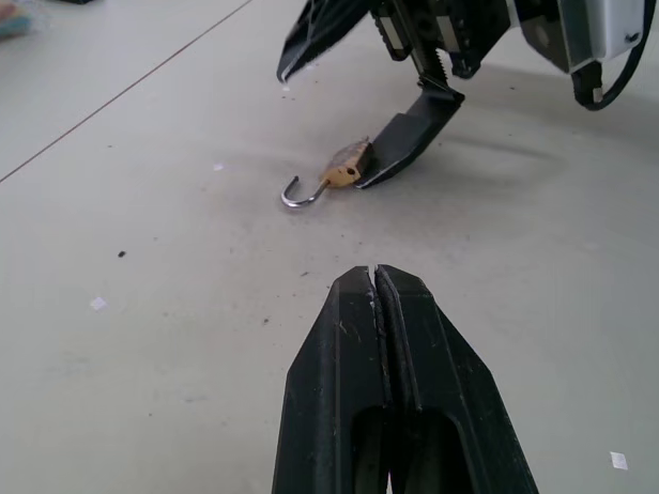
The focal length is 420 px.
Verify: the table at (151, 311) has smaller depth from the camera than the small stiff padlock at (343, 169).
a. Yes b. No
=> a
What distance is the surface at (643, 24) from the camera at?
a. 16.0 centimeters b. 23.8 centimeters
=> a
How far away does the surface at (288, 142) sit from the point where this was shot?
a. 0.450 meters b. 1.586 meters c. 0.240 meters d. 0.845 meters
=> c
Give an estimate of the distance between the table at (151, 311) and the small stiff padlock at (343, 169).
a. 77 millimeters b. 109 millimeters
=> b
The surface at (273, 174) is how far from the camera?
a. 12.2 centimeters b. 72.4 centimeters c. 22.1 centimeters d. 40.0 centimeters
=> c
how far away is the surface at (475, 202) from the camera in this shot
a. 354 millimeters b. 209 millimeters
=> b
